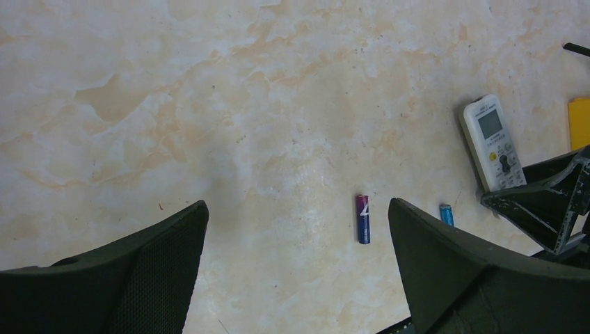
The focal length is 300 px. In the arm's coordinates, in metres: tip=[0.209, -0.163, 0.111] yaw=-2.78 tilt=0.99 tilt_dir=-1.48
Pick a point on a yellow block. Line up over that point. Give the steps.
Yellow block: at (576, 138)
Spot straight below the gripper: (253, 198)
Offset right in the picture ≈ 0.434 m
Offset up in the picture ≈ 0.074 m
Picture right, in the arm's axes = (cos(yaw), sin(yaw)) = (cos(-2.78), sin(-2.78)) = (-0.935, -0.354)
Picture up, in the arm's axes = (-sin(yaw), cos(yaw)) = (0.354, -0.935)
Move = offset right × picture right + offset up × picture up = 0.434 × (-0.935, -0.354) + 0.074 × (0.354, -0.935) = (-0.380, -0.223) m
Target = tip + move = (0.209, -0.163) + (-0.380, -0.223) = (-0.171, -0.386) m
Length of the move = √((-0.380)² + (-0.223)²) = 0.441 m
Lined up already (within 0.02 m)? 0.441 ≥ 0.02, so no
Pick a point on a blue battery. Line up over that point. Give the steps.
Blue battery: at (363, 229)
Spot straight below the gripper: (253, 198)
Offset right in the picture ≈ 0.100 m
Offset up in the picture ≈ -0.028 m
Picture right, in the arm's axes = (cos(yaw), sin(yaw)) = (cos(-2.78), sin(-2.78)) = (-0.935, -0.354)
Picture up, in the arm's axes = (-sin(yaw), cos(yaw)) = (0.354, -0.935)
Move = offset right × picture right + offset up × picture up = 0.100 × (-0.935, -0.354) + (-0.028) × (0.354, -0.935) = (-0.103, -0.009) m
Target = tip + move = (0.209, -0.163) + (-0.103, -0.009) = (0.106, -0.172) m
Length of the move = √((-0.103)² + (-0.009)²) = 0.103 m
Lined up already (within 0.02 m)? 0.103 ≥ 0.02, so no
